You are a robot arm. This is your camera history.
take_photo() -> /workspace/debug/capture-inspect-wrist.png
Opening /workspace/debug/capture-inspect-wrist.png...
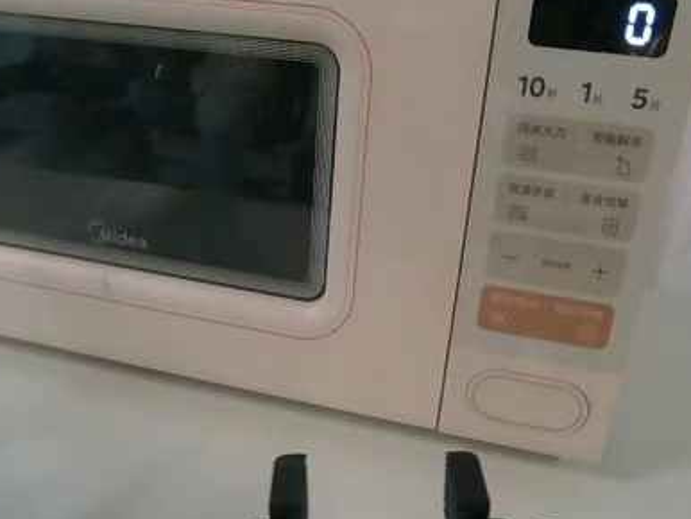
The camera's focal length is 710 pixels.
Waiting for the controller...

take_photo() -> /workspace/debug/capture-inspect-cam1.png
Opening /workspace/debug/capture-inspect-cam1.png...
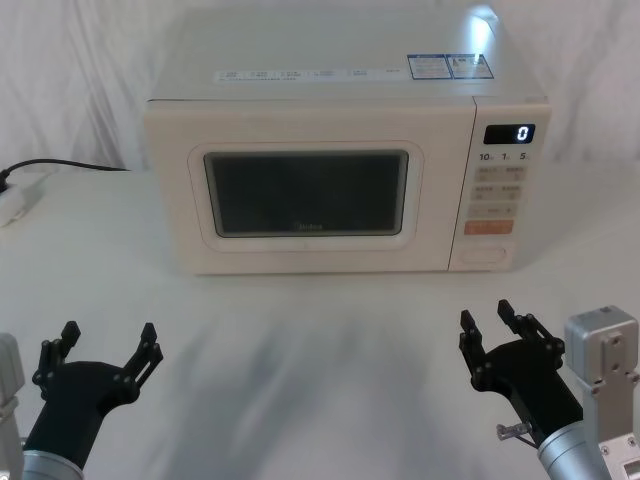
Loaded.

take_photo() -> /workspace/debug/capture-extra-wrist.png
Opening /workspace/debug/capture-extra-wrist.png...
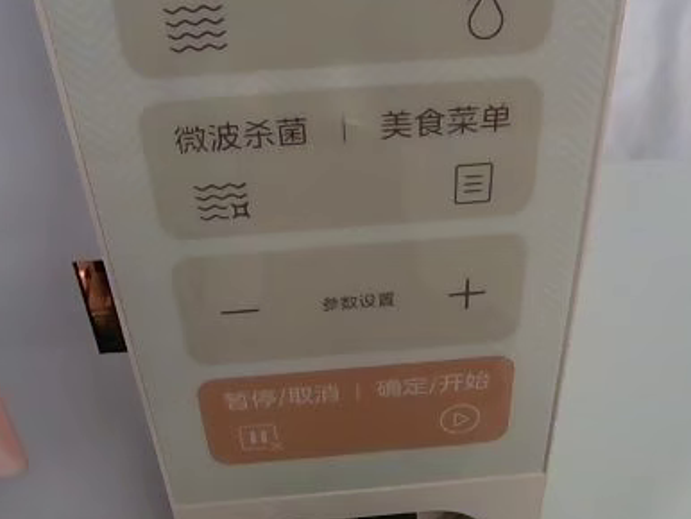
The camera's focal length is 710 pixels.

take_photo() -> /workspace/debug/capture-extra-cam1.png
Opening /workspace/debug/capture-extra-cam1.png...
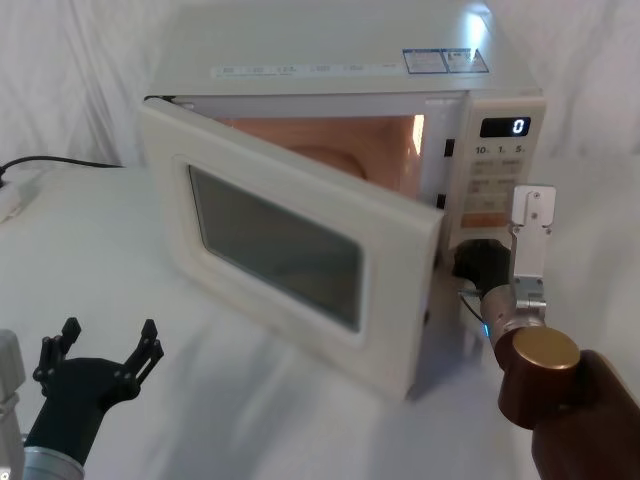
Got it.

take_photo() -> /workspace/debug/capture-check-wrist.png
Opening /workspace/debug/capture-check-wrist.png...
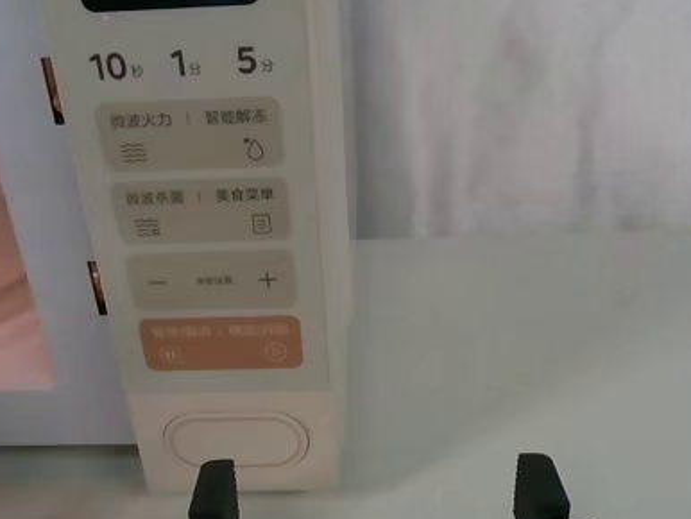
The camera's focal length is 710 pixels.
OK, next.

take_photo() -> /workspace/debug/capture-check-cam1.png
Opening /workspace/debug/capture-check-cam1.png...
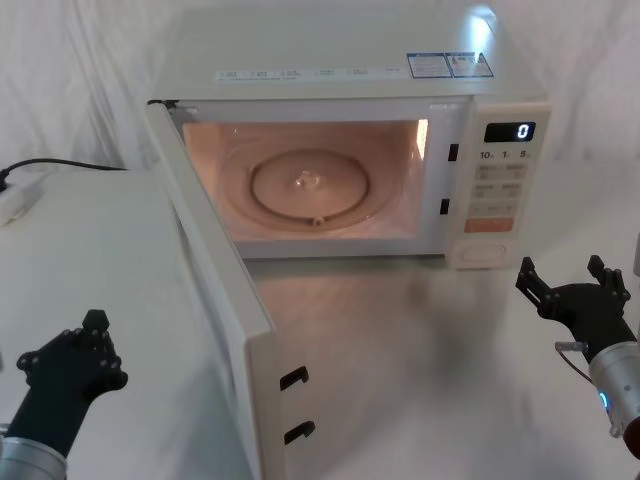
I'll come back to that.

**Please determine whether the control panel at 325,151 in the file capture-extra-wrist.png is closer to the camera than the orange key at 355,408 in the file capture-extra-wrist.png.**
Yep

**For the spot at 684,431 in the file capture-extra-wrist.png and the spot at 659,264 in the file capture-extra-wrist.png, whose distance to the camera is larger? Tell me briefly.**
The spot at 659,264 in the file capture-extra-wrist.png, it's more distant.

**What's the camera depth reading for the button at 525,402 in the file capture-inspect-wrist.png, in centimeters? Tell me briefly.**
Maybe 34 centimetres.

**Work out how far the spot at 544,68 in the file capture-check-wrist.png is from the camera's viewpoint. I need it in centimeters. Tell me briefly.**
Around 55 centimetres.

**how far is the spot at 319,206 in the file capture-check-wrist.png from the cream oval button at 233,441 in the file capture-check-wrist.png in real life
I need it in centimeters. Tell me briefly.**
Just about 11 centimetres.

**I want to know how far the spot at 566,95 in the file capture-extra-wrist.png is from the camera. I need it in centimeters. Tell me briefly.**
About 10 centimetres from the camera.

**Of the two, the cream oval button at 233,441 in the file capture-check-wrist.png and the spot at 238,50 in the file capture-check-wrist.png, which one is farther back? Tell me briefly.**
Looks like the cream oval button at 233,441 in the file capture-check-wrist.png.

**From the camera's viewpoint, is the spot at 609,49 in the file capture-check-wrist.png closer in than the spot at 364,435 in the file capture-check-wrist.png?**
Nope

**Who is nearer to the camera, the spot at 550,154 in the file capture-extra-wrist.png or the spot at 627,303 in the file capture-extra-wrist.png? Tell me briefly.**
The spot at 550,154 in the file capture-extra-wrist.png, I think.

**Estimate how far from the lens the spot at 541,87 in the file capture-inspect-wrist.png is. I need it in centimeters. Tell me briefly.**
Roughly 28 centimetres.

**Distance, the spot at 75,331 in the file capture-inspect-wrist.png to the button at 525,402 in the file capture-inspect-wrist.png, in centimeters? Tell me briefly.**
About 25 centimetres apart.

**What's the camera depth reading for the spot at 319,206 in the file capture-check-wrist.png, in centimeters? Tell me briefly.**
Around 23 centimetres.

